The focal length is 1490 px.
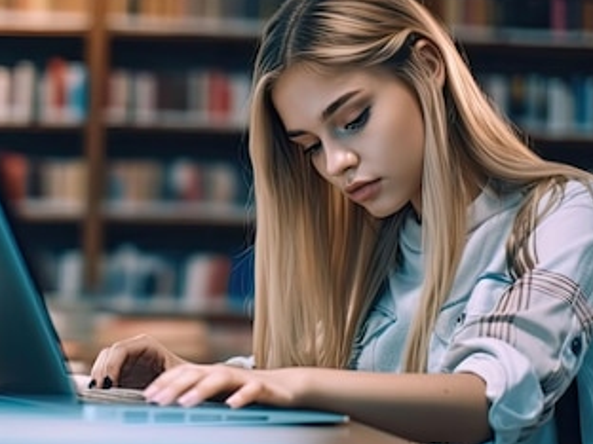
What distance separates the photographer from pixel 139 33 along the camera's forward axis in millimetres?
4684

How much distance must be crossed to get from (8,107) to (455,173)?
11.7ft

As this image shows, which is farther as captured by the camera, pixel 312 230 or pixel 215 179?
pixel 215 179

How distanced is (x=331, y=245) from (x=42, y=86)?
3.38 m

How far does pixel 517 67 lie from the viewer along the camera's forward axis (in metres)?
5.07

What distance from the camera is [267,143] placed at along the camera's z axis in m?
1.45

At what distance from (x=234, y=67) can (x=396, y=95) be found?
11.9ft

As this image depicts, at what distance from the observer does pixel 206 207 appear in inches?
190

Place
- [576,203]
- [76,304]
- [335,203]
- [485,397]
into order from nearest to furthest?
[485,397] → [576,203] → [335,203] → [76,304]

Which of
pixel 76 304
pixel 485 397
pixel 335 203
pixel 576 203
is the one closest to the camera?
pixel 485 397

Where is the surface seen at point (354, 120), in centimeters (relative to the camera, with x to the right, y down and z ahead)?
(5, -9, 131)

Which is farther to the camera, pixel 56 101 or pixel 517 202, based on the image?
pixel 56 101

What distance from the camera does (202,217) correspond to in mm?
4791

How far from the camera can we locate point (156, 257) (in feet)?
15.9

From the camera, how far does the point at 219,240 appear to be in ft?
16.2

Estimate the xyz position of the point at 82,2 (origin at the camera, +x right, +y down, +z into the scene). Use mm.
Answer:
(-679, -698, 4711)

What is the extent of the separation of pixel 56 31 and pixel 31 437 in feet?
14.0

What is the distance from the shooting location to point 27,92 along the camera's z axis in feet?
15.4

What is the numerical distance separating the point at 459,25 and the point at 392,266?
3518 mm

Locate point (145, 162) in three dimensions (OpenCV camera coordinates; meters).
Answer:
(-0.49, -0.19, 4.81)

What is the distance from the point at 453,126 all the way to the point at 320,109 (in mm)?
128

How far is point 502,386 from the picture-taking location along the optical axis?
1.04 metres

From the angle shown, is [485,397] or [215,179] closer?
[485,397]
